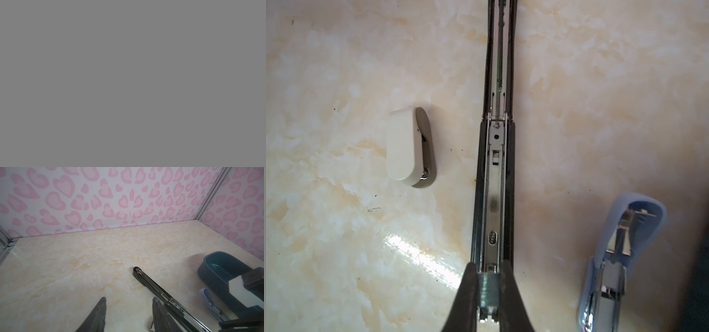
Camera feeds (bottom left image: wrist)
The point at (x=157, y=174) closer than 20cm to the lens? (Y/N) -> N
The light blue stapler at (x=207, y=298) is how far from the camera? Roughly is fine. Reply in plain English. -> By my estimate, the light blue stapler at (x=207, y=298) is 29cm from the camera.
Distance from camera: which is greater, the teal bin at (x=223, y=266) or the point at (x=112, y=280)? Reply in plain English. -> Checking the teal bin at (x=223, y=266) against the point at (x=112, y=280), the farther from the camera turns out to be the teal bin at (x=223, y=266).
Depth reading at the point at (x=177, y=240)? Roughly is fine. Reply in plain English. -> From where the picture was taken, the point at (x=177, y=240) is about 52cm away.
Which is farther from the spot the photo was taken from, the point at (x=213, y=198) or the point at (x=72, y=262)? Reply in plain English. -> Given the point at (x=213, y=198) and the point at (x=72, y=262), the farther one from the lens is the point at (x=213, y=198).
